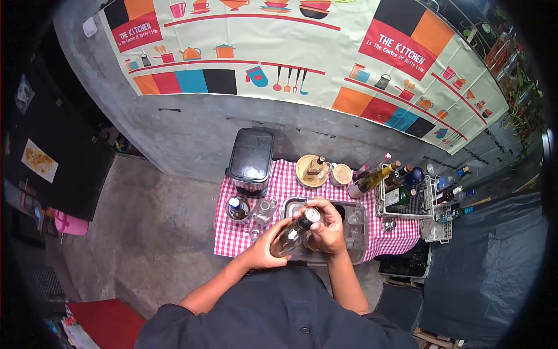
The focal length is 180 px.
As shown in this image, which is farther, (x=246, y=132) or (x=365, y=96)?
(x=246, y=132)

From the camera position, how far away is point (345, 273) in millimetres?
330

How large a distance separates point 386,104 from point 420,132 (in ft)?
0.736

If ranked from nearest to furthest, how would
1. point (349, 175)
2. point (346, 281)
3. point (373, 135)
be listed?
point (346, 281) → point (373, 135) → point (349, 175)

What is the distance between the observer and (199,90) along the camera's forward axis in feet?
1.690

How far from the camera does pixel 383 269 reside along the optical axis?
1.236 m

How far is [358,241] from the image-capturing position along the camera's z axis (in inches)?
29.72

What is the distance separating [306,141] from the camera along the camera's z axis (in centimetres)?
75.7

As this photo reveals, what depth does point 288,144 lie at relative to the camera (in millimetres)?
786

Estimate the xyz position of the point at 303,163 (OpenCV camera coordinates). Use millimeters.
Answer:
(109, -55, 826)

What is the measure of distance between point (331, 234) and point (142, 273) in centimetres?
176.6

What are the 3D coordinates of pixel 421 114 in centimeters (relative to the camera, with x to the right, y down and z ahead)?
(49.4, -21.3, 45.3)

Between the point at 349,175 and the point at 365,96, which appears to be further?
the point at 349,175

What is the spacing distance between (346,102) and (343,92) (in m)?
0.044

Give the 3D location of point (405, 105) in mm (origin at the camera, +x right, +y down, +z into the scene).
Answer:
(411, -227, 446)

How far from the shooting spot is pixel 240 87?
19.85 inches

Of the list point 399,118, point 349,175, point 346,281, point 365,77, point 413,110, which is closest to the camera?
point 346,281

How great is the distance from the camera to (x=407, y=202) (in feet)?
2.049

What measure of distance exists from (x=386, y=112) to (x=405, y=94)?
105mm

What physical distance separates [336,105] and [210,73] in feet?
1.347

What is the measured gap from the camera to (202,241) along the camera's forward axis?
4.089ft

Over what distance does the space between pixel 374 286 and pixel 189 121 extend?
6.266 feet
